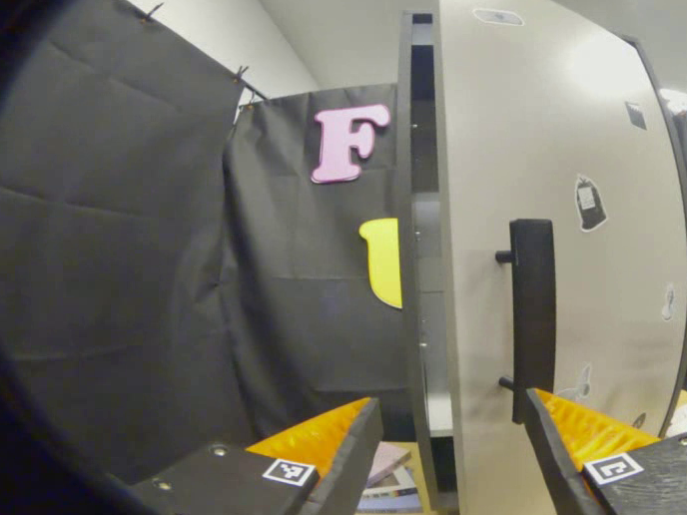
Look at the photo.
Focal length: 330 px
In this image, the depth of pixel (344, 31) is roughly 190.5 cm.
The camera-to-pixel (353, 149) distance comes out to 107.0 cm.
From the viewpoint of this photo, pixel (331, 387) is 92.0 cm away.
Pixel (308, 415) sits 92.7 cm from the camera.
